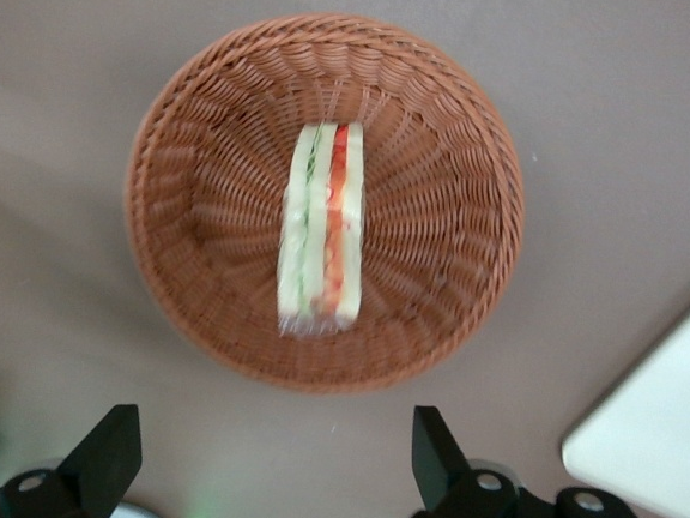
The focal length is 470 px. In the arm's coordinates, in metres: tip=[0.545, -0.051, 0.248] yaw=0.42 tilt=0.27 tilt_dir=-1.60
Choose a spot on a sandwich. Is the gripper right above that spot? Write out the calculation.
Sandwich: at (322, 228)
Where the gripper would land: (320, 260)
Error right in the image ≈ 0.001 m
Error up in the image ≈ 0.016 m
Image right, in the arm's axes = (cos(yaw), sin(yaw)) = (cos(0.42), sin(0.42)) = (0.913, 0.408)
Image up, in the arm's axes = (-sin(yaw), cos(yaw)) = (-0.408, 0.913)
Move = error right * image right + error up * image up = 0.001 * (0.913, 0.408) + 0.016 * (-0.408, 0.913) = (-0.006, 0.015) m
New position = tip + move = (0.545, -0.051) + (-0.006, 0.015) = (0.539, -0.036) m
Distance to move = sqrt((-0.006)^2 + 0.015^2) = 0.016 m
Lined up (within 0.02 m)? 0.016 < 0.02, so yes
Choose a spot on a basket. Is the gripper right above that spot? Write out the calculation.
Basket: at (174, 276)
Where the gripper would land: (320, 260)
Error right in the image ≈ -0.128 m
Error up in the image ≈ -0.049 m
Image right, in the arm's axes = (cos(yaw), sin(yaw)) = (cos(0.42), sin(0.42)) = (0.913, 0.408)
Image up, in the arm's axes = (-sin(yaw), cos(yaw)) = (-0.408, 0.913)
Move = error right * image right + error up * image up = -0.128 * (0.913, 0.408) + (-0.049) * (-0.408, 0.913) = (-0.097, -0.097) m
New position = tip + move = (0.545, -0.051) + (-0.097, -0.097) = (0.448, -0.148) m
Distance to move = sqrt((-0.097)^2 + (-0.097)^2) = 0.137 m
Lined up (within 0.02 m)? 0.137 >= 0.02, so no
